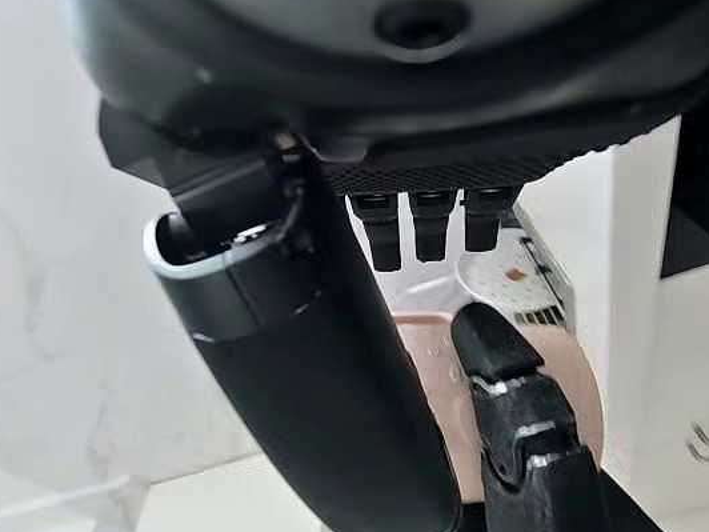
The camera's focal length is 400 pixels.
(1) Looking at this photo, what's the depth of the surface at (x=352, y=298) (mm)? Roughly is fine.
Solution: 70
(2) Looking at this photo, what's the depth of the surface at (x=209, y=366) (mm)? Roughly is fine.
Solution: 68
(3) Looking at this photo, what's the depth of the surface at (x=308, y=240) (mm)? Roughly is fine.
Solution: 64
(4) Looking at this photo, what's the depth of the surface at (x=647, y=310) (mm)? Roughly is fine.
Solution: 335
